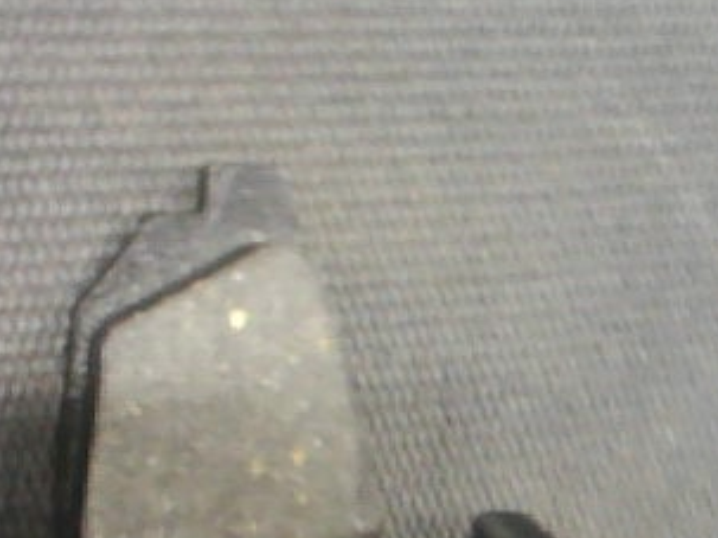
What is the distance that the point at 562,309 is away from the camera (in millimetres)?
160

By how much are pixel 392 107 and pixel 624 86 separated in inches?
1.33

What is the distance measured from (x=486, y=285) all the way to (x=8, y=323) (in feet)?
0.204

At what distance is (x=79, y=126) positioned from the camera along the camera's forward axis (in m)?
0.135

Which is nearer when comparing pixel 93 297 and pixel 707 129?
pixel 93 297

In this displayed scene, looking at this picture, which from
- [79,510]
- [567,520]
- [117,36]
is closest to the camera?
[79,510]

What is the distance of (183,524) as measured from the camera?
118 mm

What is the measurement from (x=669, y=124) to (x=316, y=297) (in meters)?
0.065

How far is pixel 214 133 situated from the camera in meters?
0.141

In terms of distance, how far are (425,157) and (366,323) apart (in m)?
0.023

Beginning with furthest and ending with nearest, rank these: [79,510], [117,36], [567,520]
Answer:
[567,520] > [117,36] > [79,510]

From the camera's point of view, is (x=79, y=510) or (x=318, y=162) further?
(x=318, y=162)

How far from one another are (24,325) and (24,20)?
35 mm

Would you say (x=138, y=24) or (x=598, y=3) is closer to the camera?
(x=138, y=24)

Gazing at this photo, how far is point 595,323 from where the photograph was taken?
0.162 metres

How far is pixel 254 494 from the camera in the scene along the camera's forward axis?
0.121 metres

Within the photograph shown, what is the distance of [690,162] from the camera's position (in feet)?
0.549

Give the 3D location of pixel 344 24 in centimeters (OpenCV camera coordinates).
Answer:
(-0.2, -3.0, 14.8)

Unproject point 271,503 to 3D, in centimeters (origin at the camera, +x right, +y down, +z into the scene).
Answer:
(-0.9, 2.5, 12.2)

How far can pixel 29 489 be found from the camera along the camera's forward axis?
13.2cm

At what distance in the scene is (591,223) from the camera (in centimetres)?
16.2

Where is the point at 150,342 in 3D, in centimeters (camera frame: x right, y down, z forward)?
(-2.2, 0.8, 12.0)

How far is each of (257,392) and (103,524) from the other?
0.021 metres
